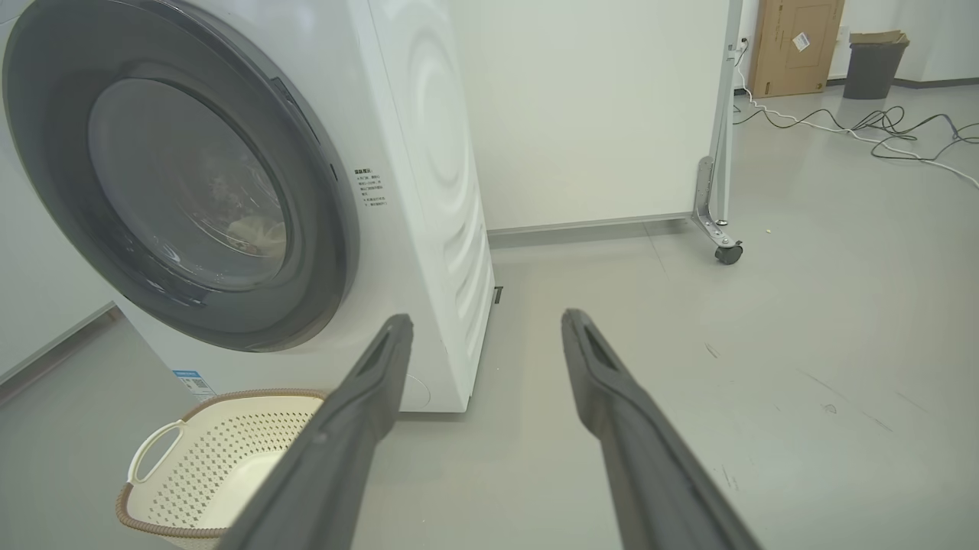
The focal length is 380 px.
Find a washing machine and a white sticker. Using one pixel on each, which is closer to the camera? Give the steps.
Washing machine: at (291, 100), depth ≈ 39.9 cm
White sticker: at (369, 180), depth ≈ 45.5 cm
Depths: 39.9 < 45.5
Closer: washing machine
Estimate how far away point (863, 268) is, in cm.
88.4
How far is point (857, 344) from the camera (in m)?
0.702
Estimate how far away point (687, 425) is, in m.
0.624
